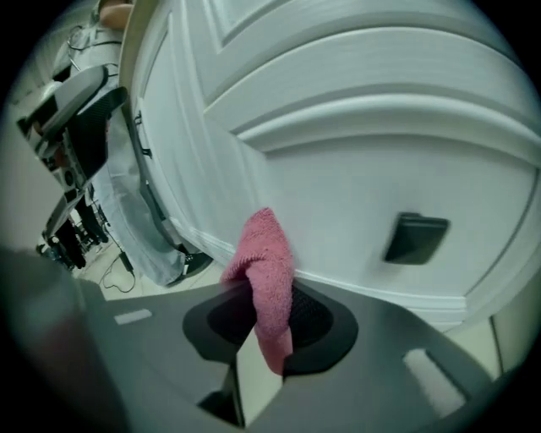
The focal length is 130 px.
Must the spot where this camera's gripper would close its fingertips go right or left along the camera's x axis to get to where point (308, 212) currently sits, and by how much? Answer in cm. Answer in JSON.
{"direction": "right", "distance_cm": 3.3}

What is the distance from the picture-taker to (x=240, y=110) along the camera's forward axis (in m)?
0.067

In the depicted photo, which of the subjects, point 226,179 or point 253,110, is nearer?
point 253,110

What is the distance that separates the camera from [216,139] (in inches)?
3.81

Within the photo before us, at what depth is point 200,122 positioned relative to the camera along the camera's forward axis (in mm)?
96

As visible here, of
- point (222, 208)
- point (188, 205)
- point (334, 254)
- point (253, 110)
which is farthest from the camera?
point (188, 205)

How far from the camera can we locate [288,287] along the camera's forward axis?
0.274 ft

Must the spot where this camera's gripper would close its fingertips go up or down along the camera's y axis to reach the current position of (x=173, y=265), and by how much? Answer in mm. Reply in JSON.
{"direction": "down", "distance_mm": 156}

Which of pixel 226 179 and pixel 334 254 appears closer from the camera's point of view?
pixel 334 254

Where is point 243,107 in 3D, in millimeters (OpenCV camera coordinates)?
(-18, -66, 65)

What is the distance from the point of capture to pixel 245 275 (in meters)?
0.091

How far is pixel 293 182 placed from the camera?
0.081 meters

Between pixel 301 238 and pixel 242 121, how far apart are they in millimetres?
96

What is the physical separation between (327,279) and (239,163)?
0.131m

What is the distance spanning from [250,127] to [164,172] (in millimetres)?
272

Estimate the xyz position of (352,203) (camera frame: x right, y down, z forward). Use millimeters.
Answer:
(47, -6, 66)

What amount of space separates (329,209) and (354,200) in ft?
0.054

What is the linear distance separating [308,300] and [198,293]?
70 millimetres

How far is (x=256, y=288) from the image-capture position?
8.3 centimetres

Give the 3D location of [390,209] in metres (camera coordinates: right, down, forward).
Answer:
(0.074, -0.003, 0.062)

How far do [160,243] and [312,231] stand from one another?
0.577m

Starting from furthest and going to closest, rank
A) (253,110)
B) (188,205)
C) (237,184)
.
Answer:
(188,205) → (237,184) → (253,110)

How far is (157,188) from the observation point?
1.117ft

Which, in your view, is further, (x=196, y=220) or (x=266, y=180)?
(x=196, y=220)

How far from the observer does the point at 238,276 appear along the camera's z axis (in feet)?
0.302

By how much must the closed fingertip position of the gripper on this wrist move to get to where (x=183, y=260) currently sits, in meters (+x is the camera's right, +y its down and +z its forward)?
(-0.369, 0.143, 0.363)

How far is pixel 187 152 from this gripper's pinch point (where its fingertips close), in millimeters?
165
